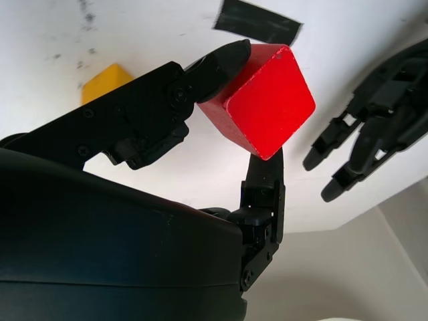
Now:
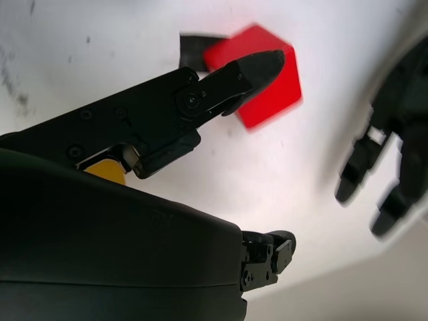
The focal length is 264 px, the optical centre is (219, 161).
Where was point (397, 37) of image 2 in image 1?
[393, 43]
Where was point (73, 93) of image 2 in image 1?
[129, 23]
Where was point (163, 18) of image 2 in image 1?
out of view
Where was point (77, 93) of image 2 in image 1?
[131, 24]
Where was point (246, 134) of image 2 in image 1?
hidden
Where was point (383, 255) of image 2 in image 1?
[336, 231]
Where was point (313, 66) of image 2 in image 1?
[319, 50]
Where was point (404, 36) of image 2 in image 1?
[399, 44]
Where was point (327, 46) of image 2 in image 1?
[335, 36]
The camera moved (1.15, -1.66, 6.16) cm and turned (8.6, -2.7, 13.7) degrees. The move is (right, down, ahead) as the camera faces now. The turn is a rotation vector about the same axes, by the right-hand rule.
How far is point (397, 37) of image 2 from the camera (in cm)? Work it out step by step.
Same point in image 1: (393, 43)
Lens distortion: small
With the camera's turn undone = (393, 43) rotated by (-8.6, 2.7, -13.7) degrees = (372, 48)
Shift in x = 372 − 397 = -25 px
Pixels from centre = 372 − 219 = 153 px
Depth = (focal length × move right − pixels from centre × move ahead) / shift = (264 × 1.15 − 153 × 6.16) / (-25) = (303.6 − 942.48) / (-25) = -638.88 / (-25) = 25.6 cm
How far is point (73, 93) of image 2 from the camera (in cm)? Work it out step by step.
Same point in image 1: (129, 23)
Lens distortion: small
With the camera's turn undone = (129, 23) rotated by (-8.6, 2.7, -13.7) degrees = (124, 93)
Shift in x = 124 − 73 = 51 px
Pixels from centre = 124 − 219 = -95 px
Depth = (focal length × move right − pixels from centre × move ahead) / shift = (264 × 1.15 − (-95) × 6.16) / 51 = (303.6 − (-585.2)) / 51 = 888.8 / 51 = 17.4 cm
